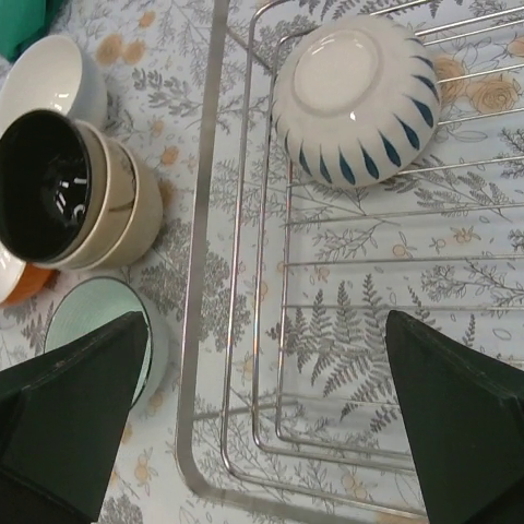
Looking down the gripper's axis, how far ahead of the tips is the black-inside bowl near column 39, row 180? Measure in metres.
0.19 m
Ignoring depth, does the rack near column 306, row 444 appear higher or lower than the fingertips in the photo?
lower
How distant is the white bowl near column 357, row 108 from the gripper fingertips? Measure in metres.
0.16 m
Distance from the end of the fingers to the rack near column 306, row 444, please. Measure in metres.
0.18 m
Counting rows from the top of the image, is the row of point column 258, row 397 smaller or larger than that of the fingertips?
larger
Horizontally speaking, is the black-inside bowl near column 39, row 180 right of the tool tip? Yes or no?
no
